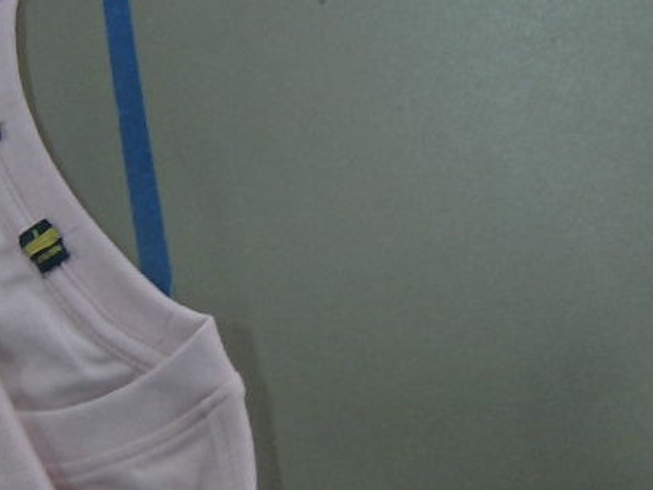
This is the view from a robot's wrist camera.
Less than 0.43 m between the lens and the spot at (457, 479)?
yes
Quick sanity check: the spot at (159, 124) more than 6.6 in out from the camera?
yes
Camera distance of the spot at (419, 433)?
approximately 212 mm
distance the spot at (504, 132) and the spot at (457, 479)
approximately 107 mm
